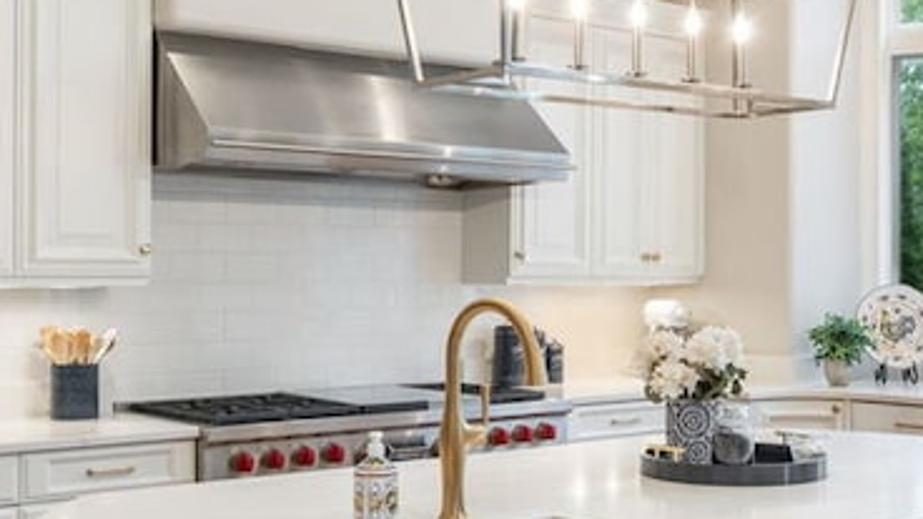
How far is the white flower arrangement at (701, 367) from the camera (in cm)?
325.0
